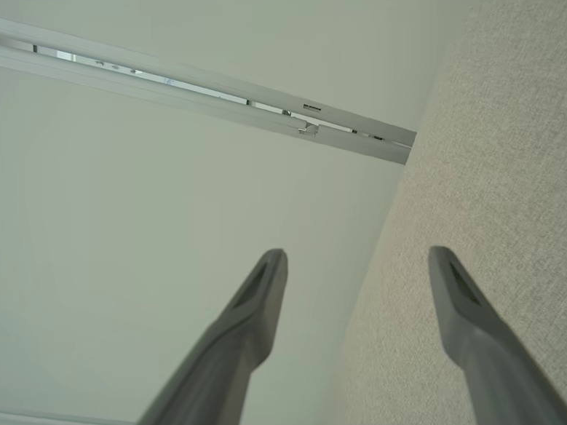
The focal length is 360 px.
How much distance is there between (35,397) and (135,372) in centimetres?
34.2

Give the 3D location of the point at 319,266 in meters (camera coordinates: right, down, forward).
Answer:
(0.089, 0.134, 0.872)

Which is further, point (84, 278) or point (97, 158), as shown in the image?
point (84, 278)

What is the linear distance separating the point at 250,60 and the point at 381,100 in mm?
264

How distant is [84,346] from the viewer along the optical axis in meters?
1.036

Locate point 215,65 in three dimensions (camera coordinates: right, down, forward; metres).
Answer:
(-0.125, -0.277, 0.720)

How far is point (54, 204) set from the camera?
866 millimetres

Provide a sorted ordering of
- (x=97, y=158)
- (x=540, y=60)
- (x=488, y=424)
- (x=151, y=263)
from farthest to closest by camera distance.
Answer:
(x=151, y=263) > (x=97, y=158) > (x=540, y=60) > (x=488, y=424)

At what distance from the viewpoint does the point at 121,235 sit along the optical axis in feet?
2.895

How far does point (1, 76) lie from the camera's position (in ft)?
2.505

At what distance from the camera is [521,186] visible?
20.0 centimetres

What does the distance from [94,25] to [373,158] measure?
22.72 inches

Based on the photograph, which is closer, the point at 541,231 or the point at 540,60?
the point at 541,231

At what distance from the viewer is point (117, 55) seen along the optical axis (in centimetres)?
72.8

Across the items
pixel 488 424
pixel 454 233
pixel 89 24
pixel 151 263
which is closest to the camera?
pixel 488 424

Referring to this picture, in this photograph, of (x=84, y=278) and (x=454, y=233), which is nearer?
(x=454, y=233)

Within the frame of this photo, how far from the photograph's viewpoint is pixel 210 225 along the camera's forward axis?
2.791 ft

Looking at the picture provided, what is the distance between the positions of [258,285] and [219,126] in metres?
0.702

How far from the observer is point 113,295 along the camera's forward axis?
956mm

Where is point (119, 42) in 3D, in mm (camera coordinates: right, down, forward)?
(-297, -312, 723)

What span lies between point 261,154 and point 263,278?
0.692 m

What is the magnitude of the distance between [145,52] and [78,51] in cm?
12.0

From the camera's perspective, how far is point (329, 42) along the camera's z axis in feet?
2.232
